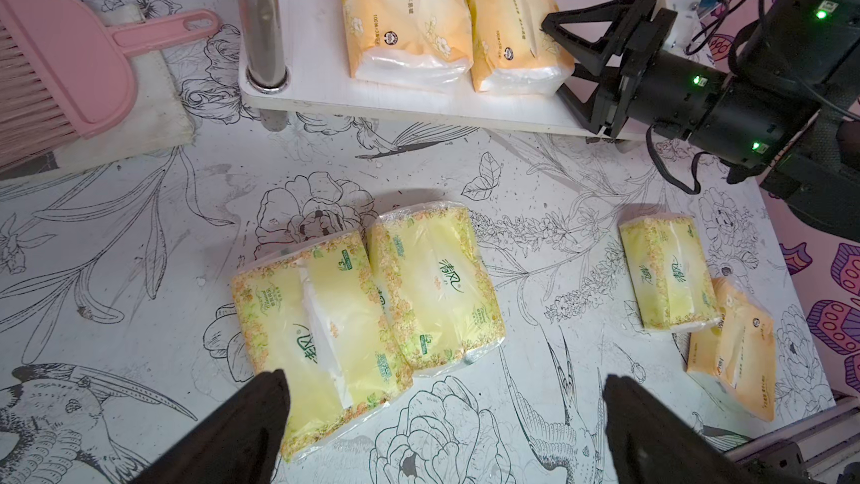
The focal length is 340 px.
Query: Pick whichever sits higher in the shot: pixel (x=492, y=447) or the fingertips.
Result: The fingertips.
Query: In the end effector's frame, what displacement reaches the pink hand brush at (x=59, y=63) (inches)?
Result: Left by 11.5 in, up by 2.4 in, forward by 8.2 in.
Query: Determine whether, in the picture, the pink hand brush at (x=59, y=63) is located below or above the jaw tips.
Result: Above.
